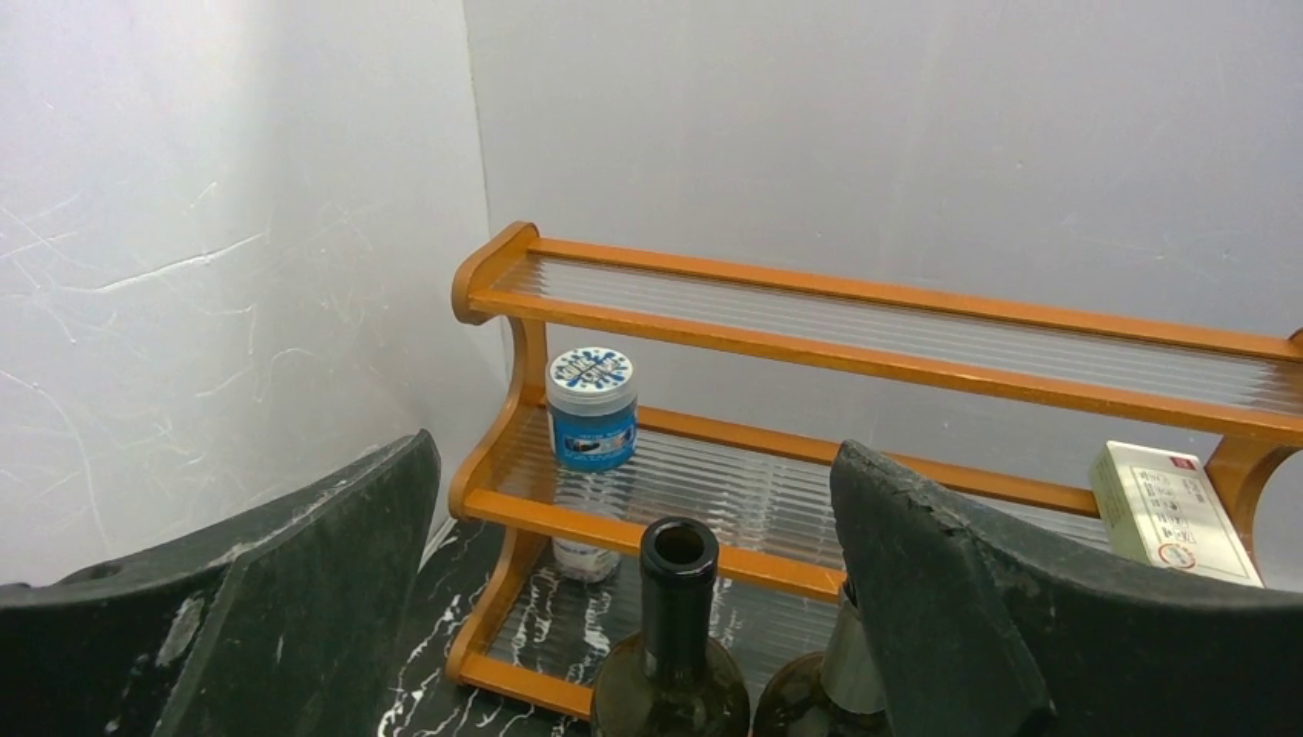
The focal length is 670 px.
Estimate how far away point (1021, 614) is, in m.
0.076
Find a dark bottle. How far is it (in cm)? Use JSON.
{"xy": [667, 684], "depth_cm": 27.4}
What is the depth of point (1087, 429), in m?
0.593
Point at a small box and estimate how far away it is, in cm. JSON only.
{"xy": [1160, 505], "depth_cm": 40.1}
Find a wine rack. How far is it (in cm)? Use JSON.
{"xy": [1205, 380], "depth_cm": 35.0}
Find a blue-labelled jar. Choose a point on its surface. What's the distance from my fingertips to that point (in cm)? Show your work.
Where the fingertips would meet: pixel (628, 454), depth ≈ 14.9 cm
Blue-labelled jar: pixel (590, 372), depth ≈ 46.1 cm
Ahead = object depth - fingertip depth = 46.1 - 14.9 = 31.2 cm
Right of the fingertips ≈ -3.1 cm
Down from the fingertips ≈ -2.0 cm
Straight-line distance = √(ahead² + right² + down²) = √(31.2² + (-3.1)² + (-2.0)²) = 31.4 cm
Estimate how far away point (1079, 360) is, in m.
0.364
